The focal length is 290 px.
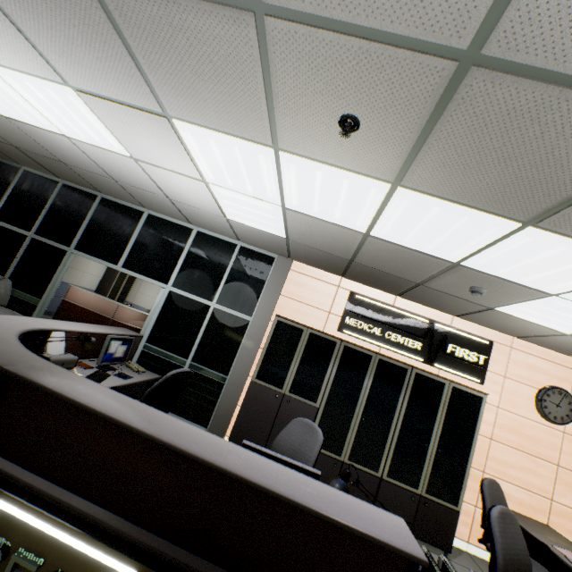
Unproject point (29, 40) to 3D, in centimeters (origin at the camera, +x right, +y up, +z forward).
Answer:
(-199, 190, 222)

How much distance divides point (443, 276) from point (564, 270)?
114 cm

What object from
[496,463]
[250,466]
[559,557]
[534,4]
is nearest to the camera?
[534,4]

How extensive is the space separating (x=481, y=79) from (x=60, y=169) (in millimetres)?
6439

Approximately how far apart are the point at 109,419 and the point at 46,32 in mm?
2695

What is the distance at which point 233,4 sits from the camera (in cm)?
141

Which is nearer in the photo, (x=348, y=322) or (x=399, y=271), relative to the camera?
(x=399, y=271)

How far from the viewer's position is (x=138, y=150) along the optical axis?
330cm

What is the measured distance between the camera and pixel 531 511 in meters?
4.26

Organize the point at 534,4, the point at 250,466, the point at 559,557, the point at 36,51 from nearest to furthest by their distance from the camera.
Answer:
1. the point at 534,4
2. the point at 250,466
3. the point at 36,51
4. the point at 559,557

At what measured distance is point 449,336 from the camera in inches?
189

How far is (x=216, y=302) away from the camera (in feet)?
17.1

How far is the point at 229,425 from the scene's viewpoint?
4727 mm

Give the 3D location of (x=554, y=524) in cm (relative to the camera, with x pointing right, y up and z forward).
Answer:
(396, -351, 421)

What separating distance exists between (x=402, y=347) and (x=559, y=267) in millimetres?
2646

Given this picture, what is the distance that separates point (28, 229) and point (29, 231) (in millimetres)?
64

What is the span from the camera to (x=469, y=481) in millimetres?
4383

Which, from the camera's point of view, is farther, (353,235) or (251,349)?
(251,349)

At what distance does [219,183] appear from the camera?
3.35 m

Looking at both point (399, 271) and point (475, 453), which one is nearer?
point (399, 271)

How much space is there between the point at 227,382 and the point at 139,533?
3517 mm

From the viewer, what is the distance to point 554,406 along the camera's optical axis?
448cm

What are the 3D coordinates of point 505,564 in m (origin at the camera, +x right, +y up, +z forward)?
(1.74, -2.20, 2.26)
